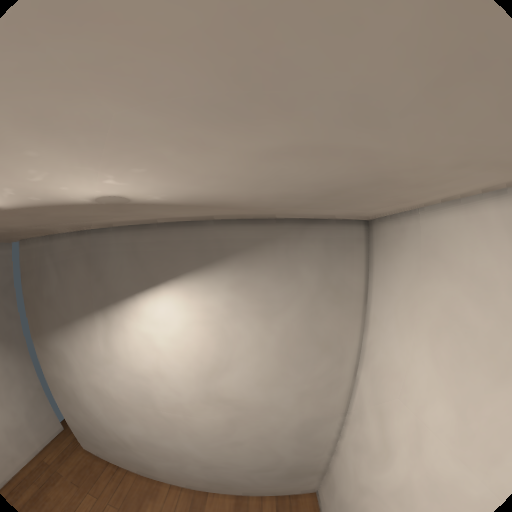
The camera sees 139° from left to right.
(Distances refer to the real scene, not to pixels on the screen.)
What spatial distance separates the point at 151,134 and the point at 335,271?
2.801ft

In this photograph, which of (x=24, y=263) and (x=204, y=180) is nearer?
(x=204, y=180)

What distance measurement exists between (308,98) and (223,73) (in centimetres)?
7.0

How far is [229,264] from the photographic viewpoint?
2.893 feet

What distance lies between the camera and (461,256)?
13.36 inches

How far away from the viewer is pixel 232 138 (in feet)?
0.672

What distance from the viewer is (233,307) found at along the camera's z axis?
0.889 metres

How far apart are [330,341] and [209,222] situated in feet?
2.522

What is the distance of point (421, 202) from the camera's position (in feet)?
1.422

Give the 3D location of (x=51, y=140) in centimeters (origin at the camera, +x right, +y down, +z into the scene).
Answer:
(-21.6, -12.2, 12.2)

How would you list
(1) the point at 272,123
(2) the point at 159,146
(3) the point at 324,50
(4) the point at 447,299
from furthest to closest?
1. (4) the point at 447,299
2. (2) the point at 159,146
3. (1) the point at 272,123
4. (3) the point at 324,50

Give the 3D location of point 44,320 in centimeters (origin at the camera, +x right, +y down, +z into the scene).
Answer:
(-156.4, 47.7, 93.9)

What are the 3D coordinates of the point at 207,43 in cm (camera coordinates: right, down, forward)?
(-2.8, -12.3, 7.5)

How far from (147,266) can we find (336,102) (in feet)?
3.174

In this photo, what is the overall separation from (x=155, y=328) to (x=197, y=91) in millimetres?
1020

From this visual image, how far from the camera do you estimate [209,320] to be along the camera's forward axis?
0.895m

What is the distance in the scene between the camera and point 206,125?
0.174 metres

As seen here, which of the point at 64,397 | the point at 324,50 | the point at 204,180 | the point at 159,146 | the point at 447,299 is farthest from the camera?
the point at 64,397

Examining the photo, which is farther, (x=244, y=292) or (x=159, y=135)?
(x=244, y=292)

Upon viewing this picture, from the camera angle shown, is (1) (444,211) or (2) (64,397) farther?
(2) (64,397)

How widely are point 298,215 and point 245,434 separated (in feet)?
4.038

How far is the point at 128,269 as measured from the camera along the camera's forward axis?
896mm

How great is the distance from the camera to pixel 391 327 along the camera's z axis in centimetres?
65.1
